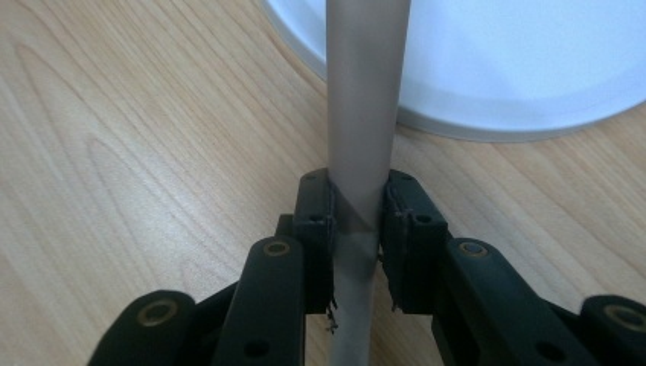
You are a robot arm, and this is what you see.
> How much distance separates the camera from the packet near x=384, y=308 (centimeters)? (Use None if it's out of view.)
None
